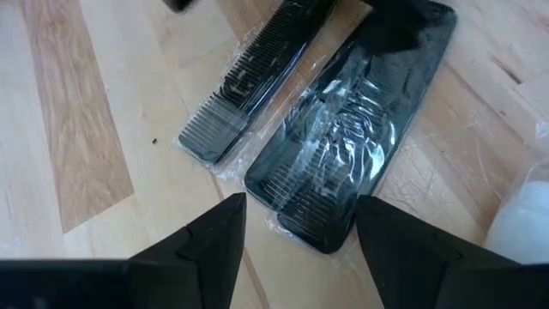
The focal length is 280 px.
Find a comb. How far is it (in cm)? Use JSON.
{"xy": [321, 162], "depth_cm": 12.2}
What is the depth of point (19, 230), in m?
0.155
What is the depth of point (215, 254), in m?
0.070
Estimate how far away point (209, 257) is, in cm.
6.5
